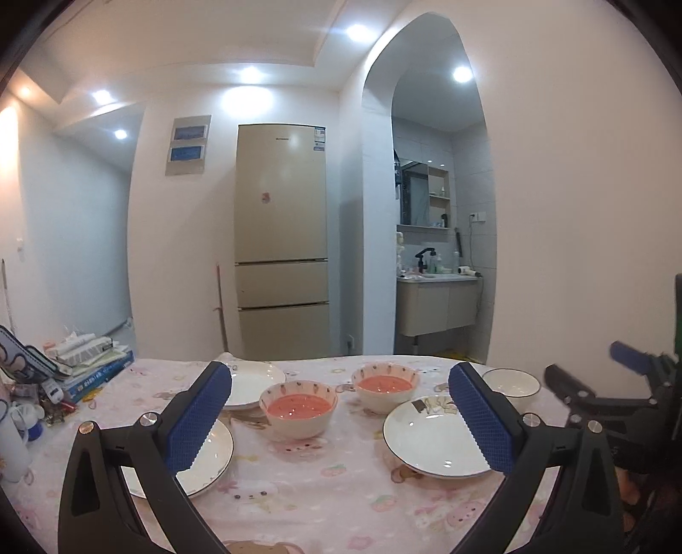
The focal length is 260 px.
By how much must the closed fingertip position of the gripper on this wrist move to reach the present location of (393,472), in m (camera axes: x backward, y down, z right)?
(-0.144, 0.205, 0.068)

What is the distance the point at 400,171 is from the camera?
1.786 metres

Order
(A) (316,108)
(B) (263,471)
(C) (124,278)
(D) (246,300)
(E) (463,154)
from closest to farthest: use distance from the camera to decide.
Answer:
1. (B) (263,471)
2. (D) (246,300)
3. (A) (316,108)
4. (E) (463,154)
5. (C) (124,278)

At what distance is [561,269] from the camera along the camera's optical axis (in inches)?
18.95

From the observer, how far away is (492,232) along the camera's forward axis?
6.430 ft

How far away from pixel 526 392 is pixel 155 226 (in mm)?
2146

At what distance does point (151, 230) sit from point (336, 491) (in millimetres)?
1985

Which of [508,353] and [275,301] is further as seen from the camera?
[275,301]

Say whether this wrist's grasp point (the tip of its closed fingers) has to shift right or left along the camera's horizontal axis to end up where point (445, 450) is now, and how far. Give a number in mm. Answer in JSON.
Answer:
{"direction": "right", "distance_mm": 151}

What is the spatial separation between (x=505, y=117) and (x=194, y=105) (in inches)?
83.42

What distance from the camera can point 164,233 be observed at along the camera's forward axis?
1551 millimetres

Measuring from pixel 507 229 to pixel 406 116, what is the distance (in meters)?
2.031

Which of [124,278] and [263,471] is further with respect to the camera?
[124,278]

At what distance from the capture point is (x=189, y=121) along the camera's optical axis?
1473mm

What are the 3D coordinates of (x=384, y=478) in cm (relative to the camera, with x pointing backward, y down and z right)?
(-26.4, 24.0, 5.5)

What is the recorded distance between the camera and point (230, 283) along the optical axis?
1.589 meters

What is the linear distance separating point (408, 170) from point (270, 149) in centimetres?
132.2

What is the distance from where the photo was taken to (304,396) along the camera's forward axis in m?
0.425

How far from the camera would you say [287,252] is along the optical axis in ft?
4.569

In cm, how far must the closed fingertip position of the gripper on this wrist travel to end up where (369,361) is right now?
56.4

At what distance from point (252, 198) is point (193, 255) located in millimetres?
710

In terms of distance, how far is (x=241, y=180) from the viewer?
1.264 m

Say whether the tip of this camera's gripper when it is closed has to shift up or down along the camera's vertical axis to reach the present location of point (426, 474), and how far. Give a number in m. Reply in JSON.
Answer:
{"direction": "down", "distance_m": 0.187}

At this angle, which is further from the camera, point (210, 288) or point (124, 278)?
point (124, 278)

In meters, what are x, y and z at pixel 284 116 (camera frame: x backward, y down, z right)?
(-1.723, -1.363, -0.448)

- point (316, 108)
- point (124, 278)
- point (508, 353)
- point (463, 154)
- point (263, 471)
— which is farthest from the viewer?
point (124, 278)

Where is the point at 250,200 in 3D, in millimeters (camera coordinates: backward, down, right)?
(-1294, -471, -486)
